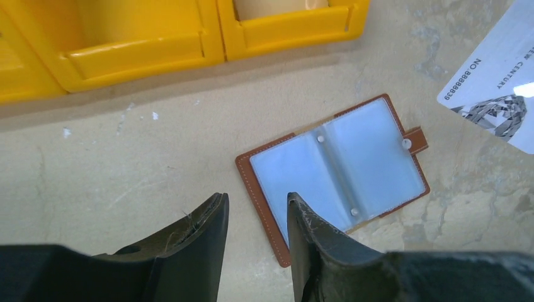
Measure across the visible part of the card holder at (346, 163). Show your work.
True size ≈ 16.9 cm
Opposite edges: (258, 213), (425, 140)
Apparent size = √((425 − 258)² + (213 − 140)²) = 182 px
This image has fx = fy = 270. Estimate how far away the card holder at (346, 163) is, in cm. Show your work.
Distance = focal length × true size / apparent size = 270 × 16.9 / 182 = 25.1 cm
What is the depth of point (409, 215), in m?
0.257
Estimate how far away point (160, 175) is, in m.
0.228
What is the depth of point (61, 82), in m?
0.189
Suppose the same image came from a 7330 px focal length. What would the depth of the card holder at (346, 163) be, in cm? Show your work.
Distance = focal length × true size / apparent size = 7330 × 16.9 / 182 = 680.6 cm
